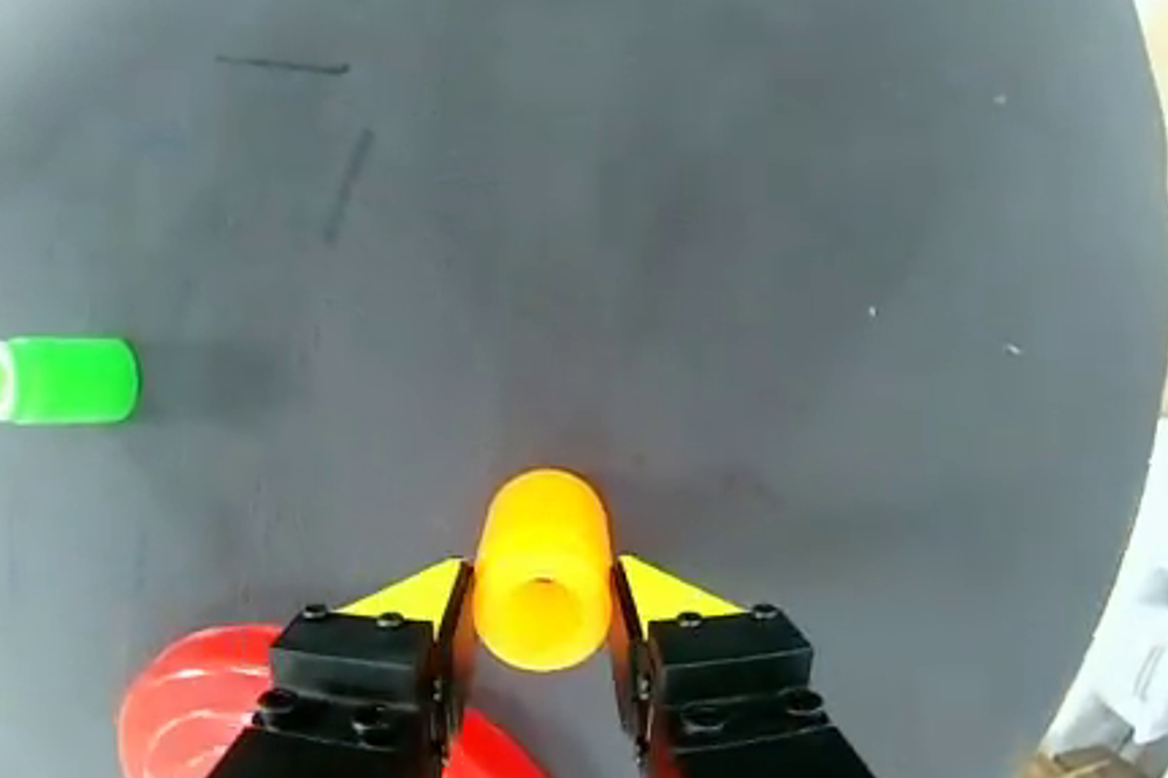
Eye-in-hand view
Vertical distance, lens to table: 15 centimeters
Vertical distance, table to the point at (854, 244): 0 centimeters
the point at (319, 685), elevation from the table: 7 centimeters
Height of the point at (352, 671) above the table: 7 centimeters
